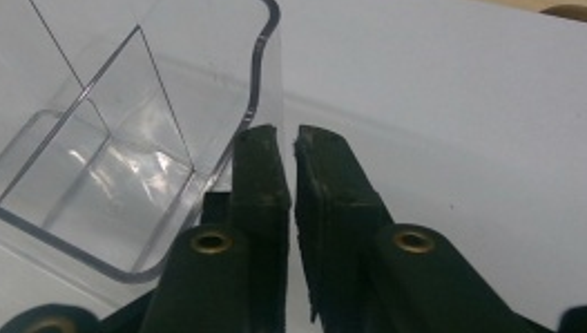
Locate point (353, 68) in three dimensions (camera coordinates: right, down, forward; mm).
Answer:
(26, -44, 218)

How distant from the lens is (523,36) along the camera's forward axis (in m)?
0.225

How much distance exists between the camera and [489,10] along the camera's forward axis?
0.234 metres

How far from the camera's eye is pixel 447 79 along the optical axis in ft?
0.702

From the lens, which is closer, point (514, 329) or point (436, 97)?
point (514, 329)

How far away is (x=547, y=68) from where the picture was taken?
216 mm

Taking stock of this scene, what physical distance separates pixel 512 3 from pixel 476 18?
5.2cm

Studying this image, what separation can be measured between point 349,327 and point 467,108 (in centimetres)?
14.9

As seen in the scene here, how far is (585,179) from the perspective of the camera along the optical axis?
0.189 m

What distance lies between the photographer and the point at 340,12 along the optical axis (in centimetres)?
23.6

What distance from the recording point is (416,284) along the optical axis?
0.064 meters

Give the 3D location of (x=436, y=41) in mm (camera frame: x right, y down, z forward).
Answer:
(64, -57, 225)

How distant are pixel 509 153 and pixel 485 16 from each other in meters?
0.074

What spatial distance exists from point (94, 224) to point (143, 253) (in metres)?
0.024

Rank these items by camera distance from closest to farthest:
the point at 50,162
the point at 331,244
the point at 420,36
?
the point at 331,244 → the point at 50,162 → the point at 420,36

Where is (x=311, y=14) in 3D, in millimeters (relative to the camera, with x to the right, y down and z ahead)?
(8, -74, 236)

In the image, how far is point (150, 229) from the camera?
181mm

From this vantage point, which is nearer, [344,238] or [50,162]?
[344,238]

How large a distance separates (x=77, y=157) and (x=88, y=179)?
1.3 cm

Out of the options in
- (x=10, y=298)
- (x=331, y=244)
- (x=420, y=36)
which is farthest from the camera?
(x=420, y=36)

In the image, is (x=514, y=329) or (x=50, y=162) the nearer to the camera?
(x=514, y=329)

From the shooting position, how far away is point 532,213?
7.22 inches
